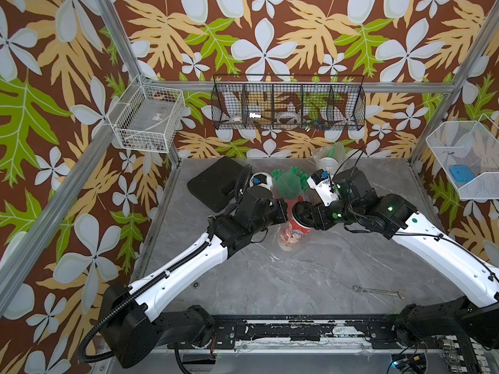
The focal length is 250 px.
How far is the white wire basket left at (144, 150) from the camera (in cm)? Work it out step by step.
Edge pixels: (121, 148), (167, 153)
True size ≈ 14.7 cm
Apparent size = √((167 - 121)² + (153 - 148)²) = 46 px
Depth = focal length · true size / apparent size = 250 · 14.7 / 46 = 79.9 cm
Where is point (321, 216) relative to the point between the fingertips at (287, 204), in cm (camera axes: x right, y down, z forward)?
7.9, 1.6, -16.0
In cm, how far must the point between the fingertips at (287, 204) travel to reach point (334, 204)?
19.3
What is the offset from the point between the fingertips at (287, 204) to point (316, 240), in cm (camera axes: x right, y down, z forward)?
11.7, 15.4, 18.7
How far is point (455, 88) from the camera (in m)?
0.944
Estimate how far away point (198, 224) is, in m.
1.002
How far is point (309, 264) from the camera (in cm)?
90.4
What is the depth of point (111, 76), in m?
0.800
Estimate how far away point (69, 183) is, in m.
0.608
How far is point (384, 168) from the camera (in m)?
1.209
